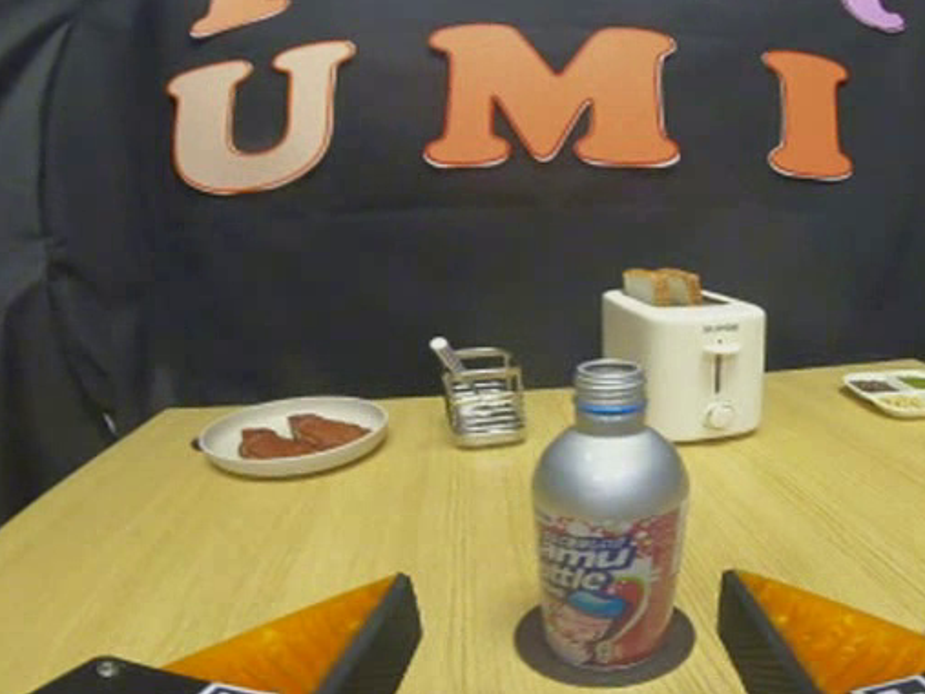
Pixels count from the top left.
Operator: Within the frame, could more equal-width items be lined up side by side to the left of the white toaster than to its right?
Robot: yes
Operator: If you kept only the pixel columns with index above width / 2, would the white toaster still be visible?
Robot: yes
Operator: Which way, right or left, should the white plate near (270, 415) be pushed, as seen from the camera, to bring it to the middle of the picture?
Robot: right
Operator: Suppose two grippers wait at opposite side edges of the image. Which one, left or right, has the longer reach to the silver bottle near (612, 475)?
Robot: left
